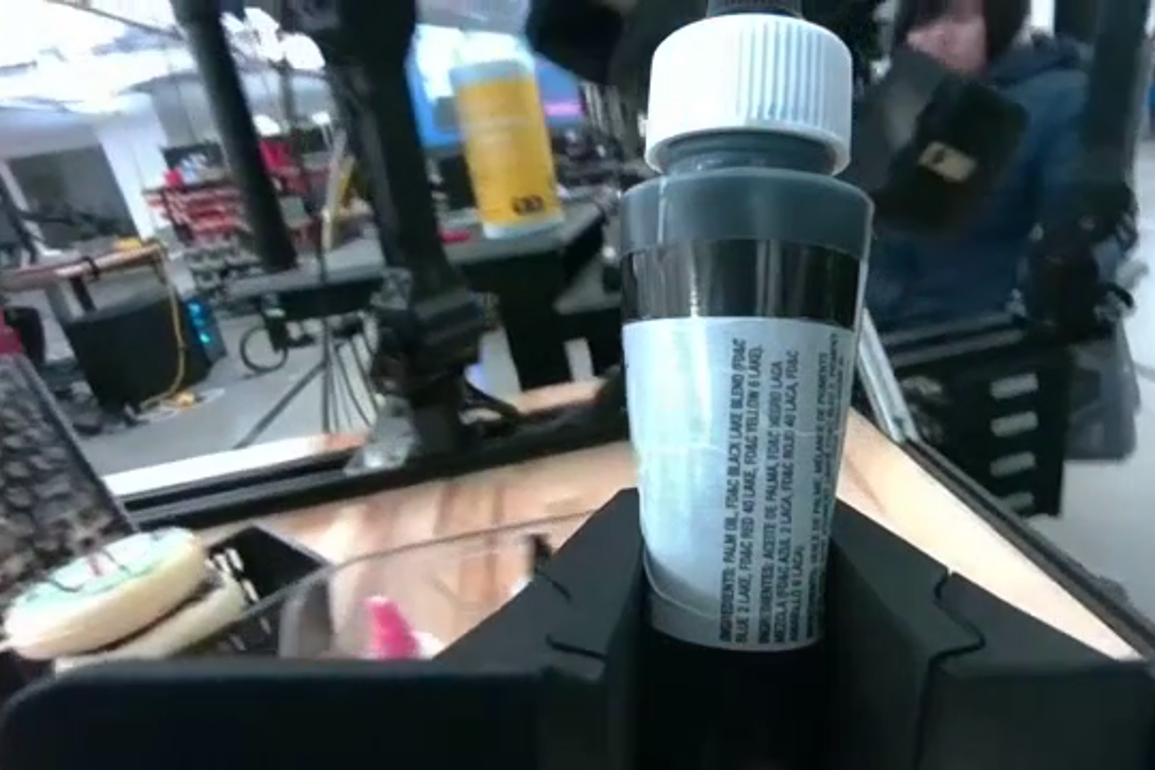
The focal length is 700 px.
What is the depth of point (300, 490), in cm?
59.1
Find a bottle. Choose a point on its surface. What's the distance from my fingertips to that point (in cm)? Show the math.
Where the fingertips would meet: pixel (725, 512), depth: about 11.0 cm
Bottle: pixel (747, 225), depth: about 7.7 cm
Ahead = object depth - fingertip depth = 7.7 - 11.0 = -3.3 cm
Right of the fingertips: about 0.0 cm
Down from the fingertips: about -3.7 cm
Total distance = sqrt(ahead^2 + right^2 + down^2) = sqrt((-3.3)^2 + 0.0^2 + (-3.7)^2) = 5.0 cm
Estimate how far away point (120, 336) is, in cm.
369.1
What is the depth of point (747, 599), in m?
0.08
